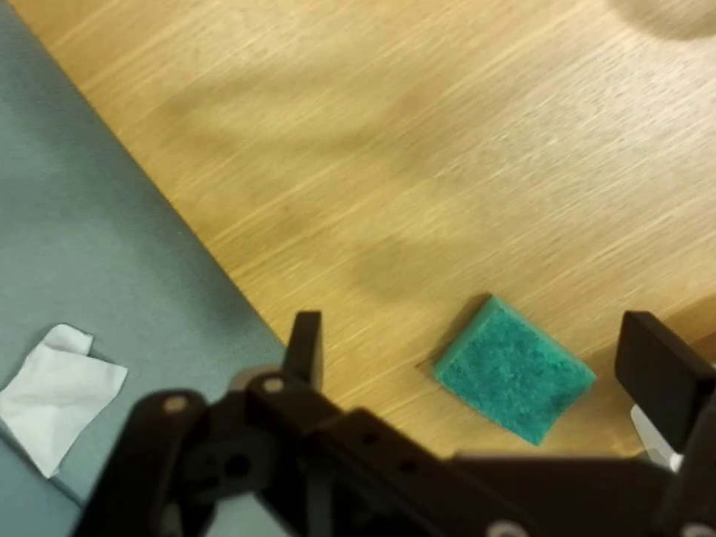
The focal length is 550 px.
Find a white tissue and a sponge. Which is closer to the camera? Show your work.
White tissue: pixel (60, 396), depth ~ 63.1 cm
Sponge: pixel (514, 373), depth ~ 34.0 cm
Comparison: 34.0 < 63.1
Answer: sponge
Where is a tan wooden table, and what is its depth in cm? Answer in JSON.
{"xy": [332, 187], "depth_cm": 31.0}
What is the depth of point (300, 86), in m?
0.292
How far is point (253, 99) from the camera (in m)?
0.293
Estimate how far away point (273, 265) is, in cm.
32.2
